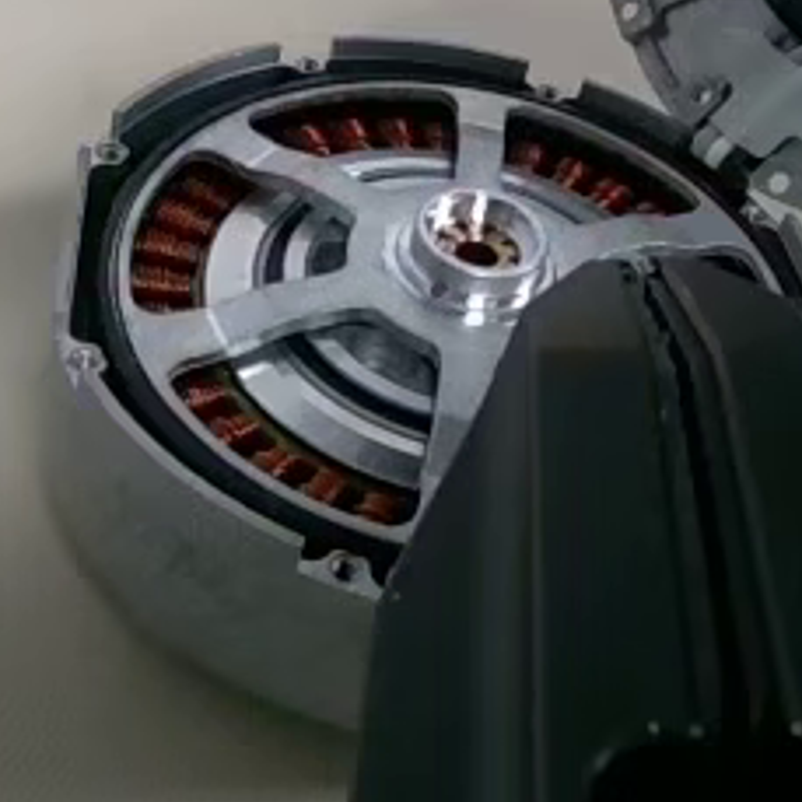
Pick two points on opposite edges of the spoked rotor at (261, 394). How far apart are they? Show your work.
Physical size ~ 7.8 cm
Opposite edges: (76, 552), (602, 106)
Size in the image = sqrt((602 - 76)**2 + (552 - 106)**2) = 690 px
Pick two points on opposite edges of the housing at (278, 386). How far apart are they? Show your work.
Physical size ~ 8.4 cm
Opposite edges: (64, 535), (663, 120)
Size in the image = sqrt((663 - 64)**2 + (535 - 120)**2) = 729 px
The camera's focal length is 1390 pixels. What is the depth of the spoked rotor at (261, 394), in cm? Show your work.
Distance = focal length * physical size / size in the image = 1390 * 7.8 / 690 = 15.7 cm
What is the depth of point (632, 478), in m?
0.07
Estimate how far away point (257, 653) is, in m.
0.13
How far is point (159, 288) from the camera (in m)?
0.14
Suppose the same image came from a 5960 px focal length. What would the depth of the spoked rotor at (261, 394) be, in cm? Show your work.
Distance = focal length * physical size / size in the image = 5960 * 7.8 / 690 = 67.4 cm
